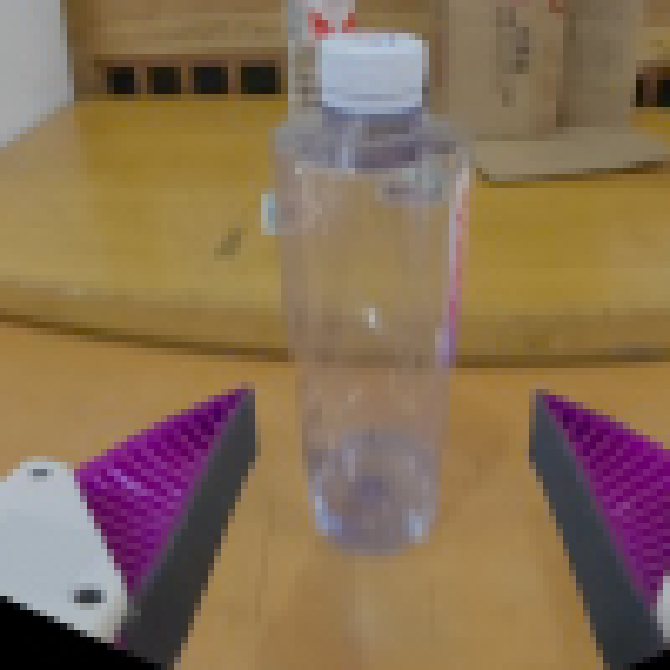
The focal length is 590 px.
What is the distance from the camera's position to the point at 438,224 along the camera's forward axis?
0.565 feet

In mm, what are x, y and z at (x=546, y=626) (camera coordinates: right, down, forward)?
(90, 144, 237)

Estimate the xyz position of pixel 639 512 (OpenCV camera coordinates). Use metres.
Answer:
(0.057, 0.039, 0.101)

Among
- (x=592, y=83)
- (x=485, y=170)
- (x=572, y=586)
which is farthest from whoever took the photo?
(x=592, y=83)

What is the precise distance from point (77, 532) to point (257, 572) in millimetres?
200

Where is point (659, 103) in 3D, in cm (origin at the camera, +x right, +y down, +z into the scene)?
(47.7, -31.7, 71.5)

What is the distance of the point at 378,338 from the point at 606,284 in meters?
0.241

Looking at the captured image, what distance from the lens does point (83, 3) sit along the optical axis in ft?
2.373

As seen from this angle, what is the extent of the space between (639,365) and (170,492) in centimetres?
34.2

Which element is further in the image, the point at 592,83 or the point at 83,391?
the point at 592,83

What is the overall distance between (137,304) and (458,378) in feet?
0.715

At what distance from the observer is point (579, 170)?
493 millimetres

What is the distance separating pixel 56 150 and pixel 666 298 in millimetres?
622

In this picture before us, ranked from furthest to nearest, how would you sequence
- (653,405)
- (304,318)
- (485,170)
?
(485,170)
(653,405)
(304,318)

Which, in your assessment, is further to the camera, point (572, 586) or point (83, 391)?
point (83, 391)

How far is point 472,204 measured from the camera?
463 millimetres

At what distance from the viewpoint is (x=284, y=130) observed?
0.171 metres

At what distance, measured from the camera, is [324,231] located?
17.1 cm

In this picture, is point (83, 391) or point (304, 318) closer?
point (304, 318)

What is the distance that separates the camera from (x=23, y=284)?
0.397m

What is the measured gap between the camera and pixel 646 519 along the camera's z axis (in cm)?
9.8

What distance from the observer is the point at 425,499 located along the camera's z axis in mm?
265

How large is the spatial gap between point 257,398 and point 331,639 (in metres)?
0.167
